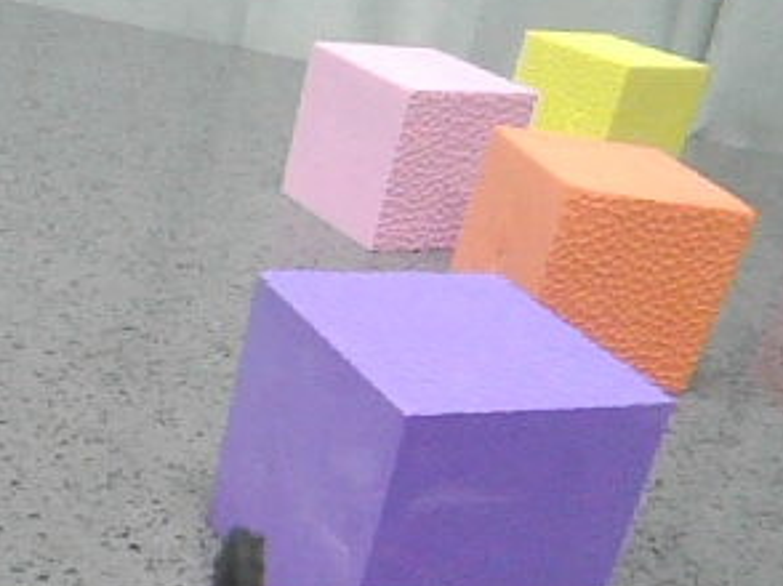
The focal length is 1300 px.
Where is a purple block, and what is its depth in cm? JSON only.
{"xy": [440, 454], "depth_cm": 22.3}
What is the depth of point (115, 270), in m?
0.413
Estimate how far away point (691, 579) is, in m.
0.305
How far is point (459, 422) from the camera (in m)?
0.222
